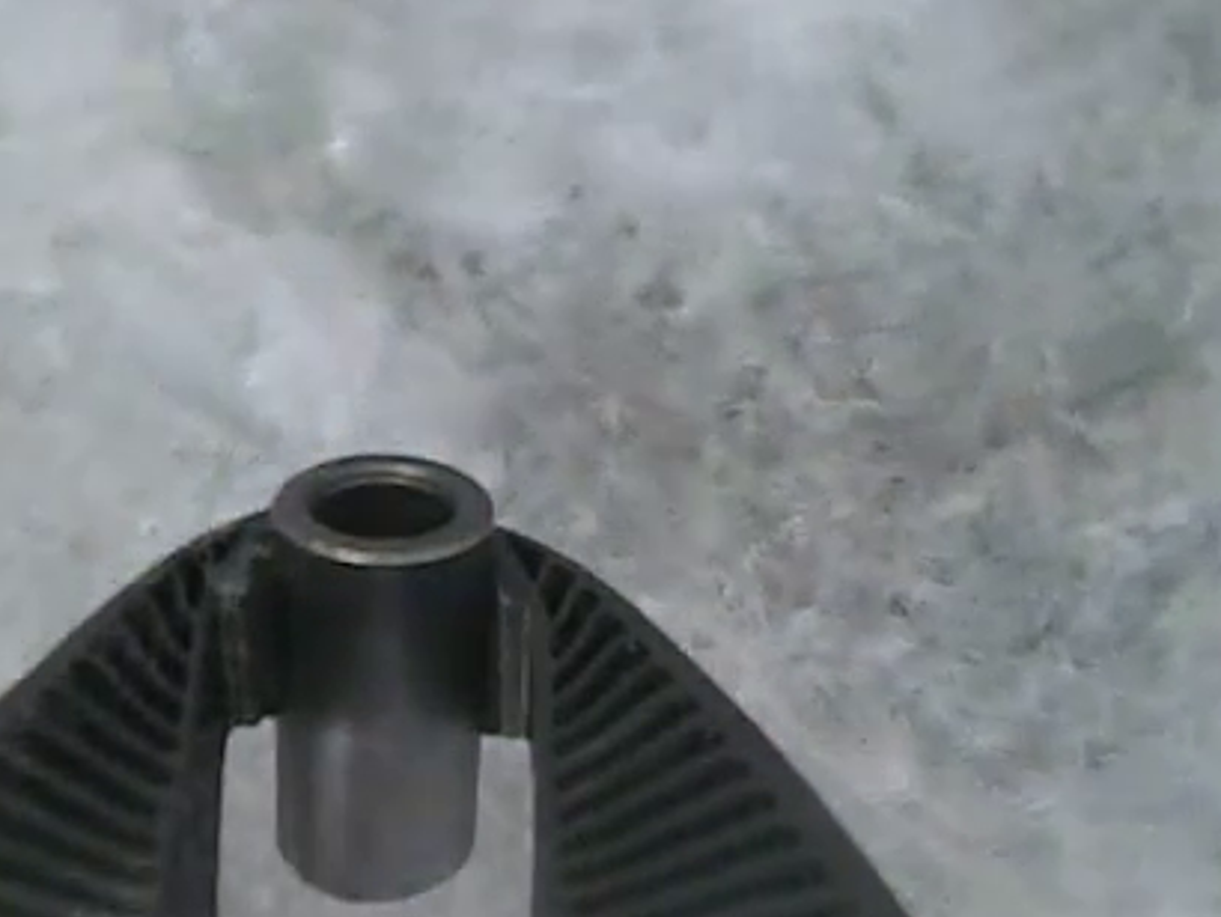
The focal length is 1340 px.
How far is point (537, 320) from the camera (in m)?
0.170
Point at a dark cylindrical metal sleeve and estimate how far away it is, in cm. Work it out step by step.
Location: (406, 763)
Edge pixels: (380, 456), (392, 896)
Size in pixels = √((392 - 380)² + (896 - 456)²) = 440 px
Real size ≈ 4.0 cm
Depth = focal length × real size / size in pixels = 1340 × 4.0 / 440 = 12.2 cm
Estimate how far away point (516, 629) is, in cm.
11.8
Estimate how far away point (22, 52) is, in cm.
15.7
